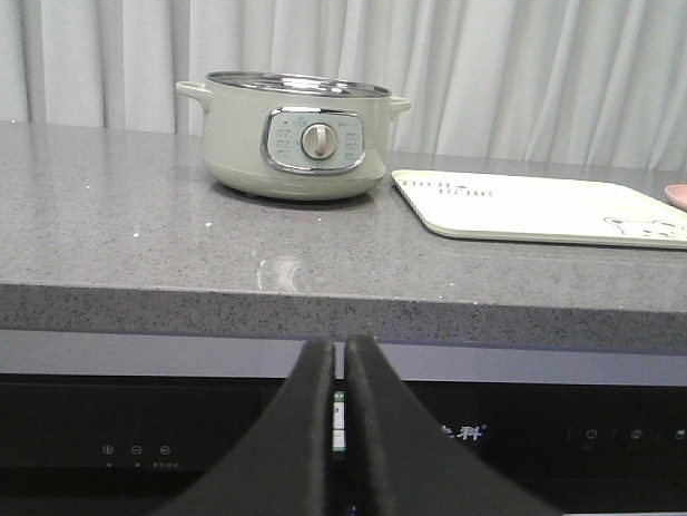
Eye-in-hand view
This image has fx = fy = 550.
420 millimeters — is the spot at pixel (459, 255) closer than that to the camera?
no
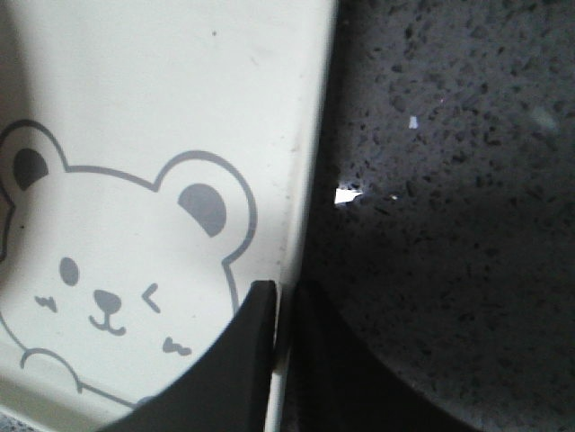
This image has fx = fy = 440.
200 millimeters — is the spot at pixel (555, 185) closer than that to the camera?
yes
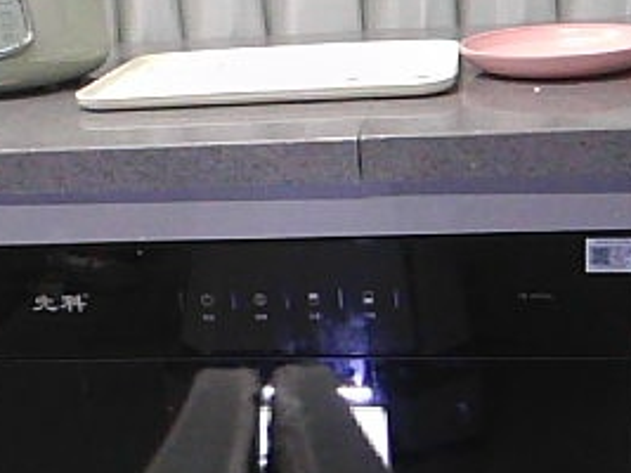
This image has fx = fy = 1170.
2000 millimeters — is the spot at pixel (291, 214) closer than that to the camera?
yes
